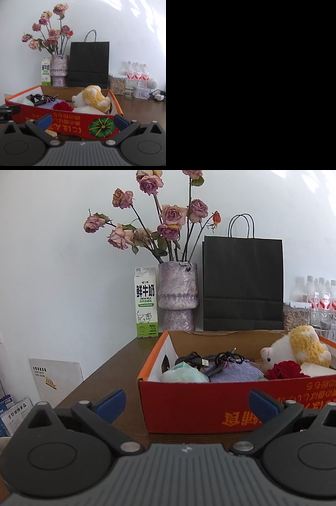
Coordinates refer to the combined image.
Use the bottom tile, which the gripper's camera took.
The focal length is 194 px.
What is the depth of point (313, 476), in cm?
3.7
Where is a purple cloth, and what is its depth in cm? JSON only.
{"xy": [237, 373], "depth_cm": 28.2}
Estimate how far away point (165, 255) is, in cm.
54.7
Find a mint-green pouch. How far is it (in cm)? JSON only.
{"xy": [184, 375], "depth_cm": 22.6}
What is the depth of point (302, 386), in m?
0.18
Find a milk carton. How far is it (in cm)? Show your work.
Location: (145, 303)
Opposite edges: (135, 303), (157, 302)
Size in pixels = √((157 − 135)² + (303 − 302)²) = 22 px
Physical size ≈ 7.2 cm
Depth = focal length × physical size / size in pixels = 194 × 7.2 / 22 = 63.5 cm
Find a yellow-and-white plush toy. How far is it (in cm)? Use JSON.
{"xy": [300, 348], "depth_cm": 28.8}
